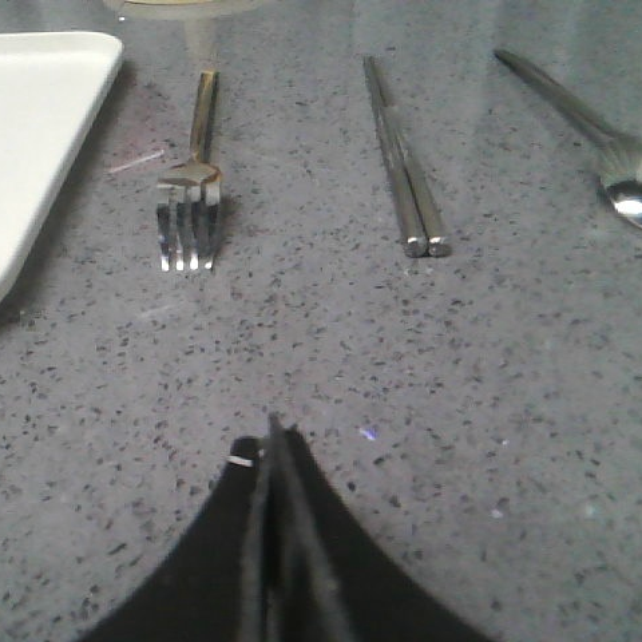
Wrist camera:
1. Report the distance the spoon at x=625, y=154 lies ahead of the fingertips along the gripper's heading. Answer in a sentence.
The along-axis distance from the fingertips to the spoon at x=625, y=154 works out to 15.9 cm.
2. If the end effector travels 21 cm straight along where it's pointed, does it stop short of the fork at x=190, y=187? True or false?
false
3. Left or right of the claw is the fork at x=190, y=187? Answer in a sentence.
Horizontally, the fork at x=190, y=187 is offset from the gripper to the left.
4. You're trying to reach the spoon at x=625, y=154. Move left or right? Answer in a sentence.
In the photo, the spoon at x=625, y=154 is found to the right of the gripper.
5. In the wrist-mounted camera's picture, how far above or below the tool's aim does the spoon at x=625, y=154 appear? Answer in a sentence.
In the gripper frame, the vertical correction needed to align with the spoon at x=625, y=154 is 3.6 cm up.
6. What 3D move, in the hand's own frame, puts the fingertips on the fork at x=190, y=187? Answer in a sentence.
The TCP reaches the fork at x=190, y=187 after a tool-frame translation of 2.8 cm left, 2.9 cm up and 12.8 cm forward.
